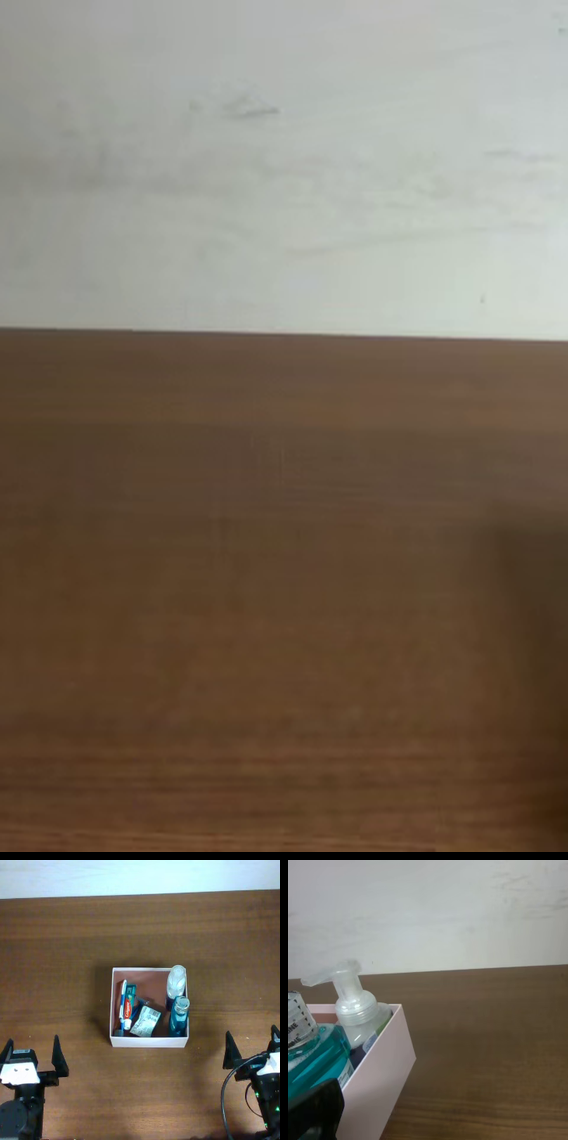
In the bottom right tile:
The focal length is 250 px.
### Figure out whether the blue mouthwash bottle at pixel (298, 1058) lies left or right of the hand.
left

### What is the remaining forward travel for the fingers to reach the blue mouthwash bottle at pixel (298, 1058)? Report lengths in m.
~0.074 meters

